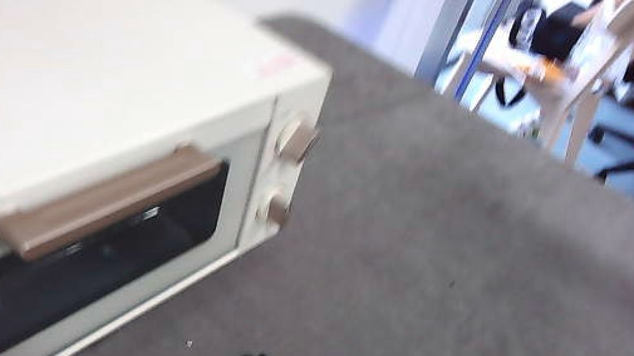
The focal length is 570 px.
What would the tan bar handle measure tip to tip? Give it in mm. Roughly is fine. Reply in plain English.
Measured along its longest side, the tan bar handle is about 135 mm.
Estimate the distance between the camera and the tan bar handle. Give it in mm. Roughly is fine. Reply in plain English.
The camera sees the tan bar handle at a depth of 309 mm.
